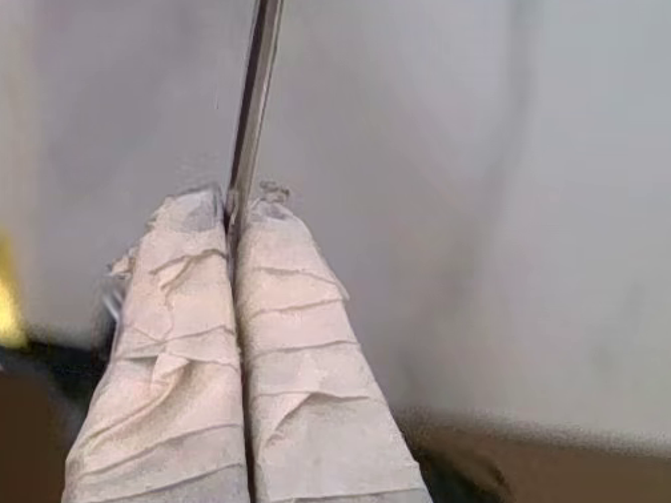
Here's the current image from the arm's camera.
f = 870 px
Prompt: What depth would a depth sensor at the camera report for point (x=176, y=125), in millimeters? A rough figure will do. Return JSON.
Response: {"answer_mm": 780}

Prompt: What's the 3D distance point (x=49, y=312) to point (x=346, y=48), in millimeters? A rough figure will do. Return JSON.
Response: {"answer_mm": 377}

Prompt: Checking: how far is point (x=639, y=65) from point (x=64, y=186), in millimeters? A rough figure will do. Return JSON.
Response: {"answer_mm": 495}

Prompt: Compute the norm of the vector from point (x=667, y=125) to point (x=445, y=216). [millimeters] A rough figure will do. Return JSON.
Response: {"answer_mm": 174}

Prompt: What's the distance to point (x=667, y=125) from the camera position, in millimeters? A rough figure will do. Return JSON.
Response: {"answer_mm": 734}

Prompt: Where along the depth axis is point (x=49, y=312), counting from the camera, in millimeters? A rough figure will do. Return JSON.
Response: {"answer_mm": 826}

